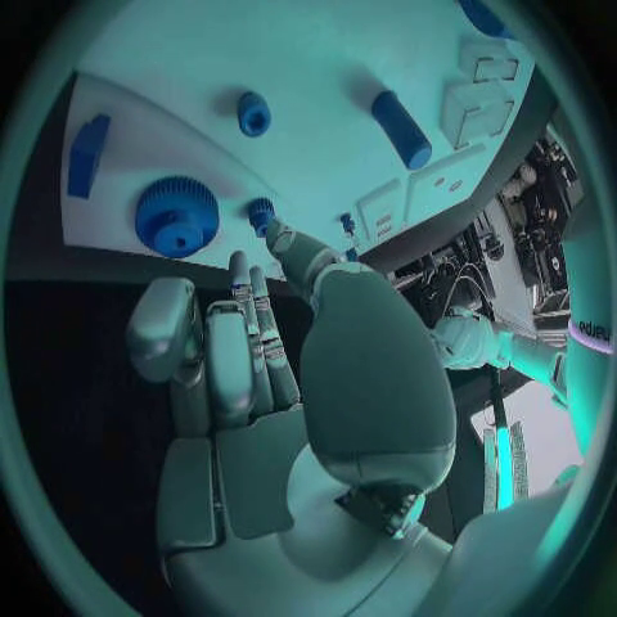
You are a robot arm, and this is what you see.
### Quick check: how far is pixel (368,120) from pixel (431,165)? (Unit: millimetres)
Taking depth into account, pixel (368,120) and pixel (431,165) are 123 millimeters apart.

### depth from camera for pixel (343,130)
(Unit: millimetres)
The range from the camera to pixel (343,130) is 88 millimeters.

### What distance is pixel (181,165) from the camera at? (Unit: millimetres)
The z-distance from the camera to pixel (181,165) is 75 millimeters.

